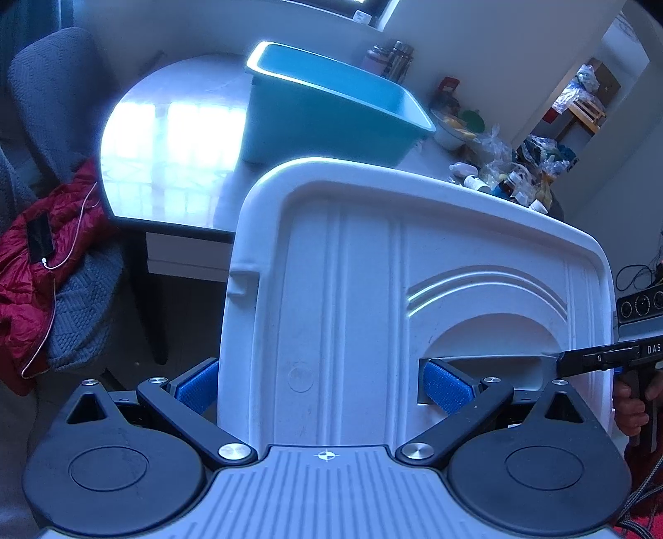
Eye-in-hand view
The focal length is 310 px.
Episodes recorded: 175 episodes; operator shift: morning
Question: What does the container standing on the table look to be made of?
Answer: Plastic

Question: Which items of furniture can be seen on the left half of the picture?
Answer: A table and a padded chair

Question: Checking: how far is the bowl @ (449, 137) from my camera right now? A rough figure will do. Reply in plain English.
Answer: The bowl @ (449, 137) sits 87 centimetres from the camera.

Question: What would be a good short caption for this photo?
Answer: A gripper is held up to a large white lid in front of a cluttered table.

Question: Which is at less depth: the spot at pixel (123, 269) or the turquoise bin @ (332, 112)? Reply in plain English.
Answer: Looking at the spot at pixel (123, 269) and the turquoise bin @ (332, 112), the camera sits closer to the turquoise bin @ (332, 112).

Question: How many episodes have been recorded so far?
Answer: 175 episodes

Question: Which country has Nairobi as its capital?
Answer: Kenya

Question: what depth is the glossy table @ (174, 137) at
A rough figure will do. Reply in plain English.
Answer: From where the picture was taken, the glossy table @ (174, 137) is about 47 centimetres away.

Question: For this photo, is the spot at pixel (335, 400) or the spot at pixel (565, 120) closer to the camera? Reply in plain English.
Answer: Checking the spot at pixel (335, 400) against the spot at pixel (565, 120), the one with less depth is the spot at pixel (335, 400).

